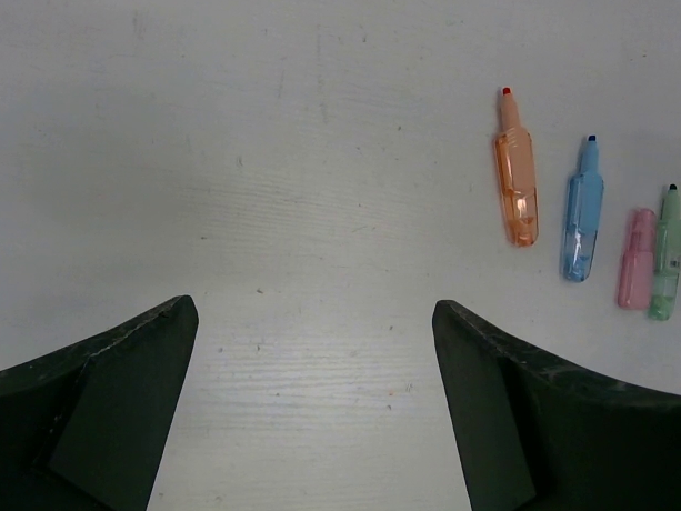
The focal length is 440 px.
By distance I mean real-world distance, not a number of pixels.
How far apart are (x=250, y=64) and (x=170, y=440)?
0.23 m

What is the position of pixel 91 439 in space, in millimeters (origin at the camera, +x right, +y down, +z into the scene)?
(-50, 37, 85)

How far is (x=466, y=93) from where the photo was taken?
32.0cm

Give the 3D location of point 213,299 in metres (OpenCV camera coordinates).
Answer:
(-0.077, 0.027, 0.264)

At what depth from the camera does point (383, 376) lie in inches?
11.84

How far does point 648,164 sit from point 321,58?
297mm

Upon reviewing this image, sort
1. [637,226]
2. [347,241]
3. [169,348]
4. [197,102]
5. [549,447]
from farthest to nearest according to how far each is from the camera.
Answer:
1. [637,226]
2. [347,241]
3. [197,102]
4. [169,348]
5. [549,447]

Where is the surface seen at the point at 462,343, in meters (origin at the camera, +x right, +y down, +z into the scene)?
(0.033, 0.024, 0.118)

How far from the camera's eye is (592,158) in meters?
0.35

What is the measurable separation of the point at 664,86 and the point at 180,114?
403mm

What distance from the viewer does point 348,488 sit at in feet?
0.96

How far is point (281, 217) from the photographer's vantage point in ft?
0.91

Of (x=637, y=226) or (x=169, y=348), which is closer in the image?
(x=169, y=348)

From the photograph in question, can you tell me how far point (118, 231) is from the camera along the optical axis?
24.7 centimetres

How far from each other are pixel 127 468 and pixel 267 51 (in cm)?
24.9

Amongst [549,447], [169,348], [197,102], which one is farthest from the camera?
[197,102]

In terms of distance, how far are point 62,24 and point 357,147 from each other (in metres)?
0.18

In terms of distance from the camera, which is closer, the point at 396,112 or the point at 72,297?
the point at 72,297

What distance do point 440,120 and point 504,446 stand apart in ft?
0.87

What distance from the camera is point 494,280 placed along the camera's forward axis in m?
0.33

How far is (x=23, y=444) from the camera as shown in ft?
0.22

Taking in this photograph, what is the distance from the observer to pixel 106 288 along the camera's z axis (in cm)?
24.5

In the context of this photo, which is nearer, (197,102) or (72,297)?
(72,297)
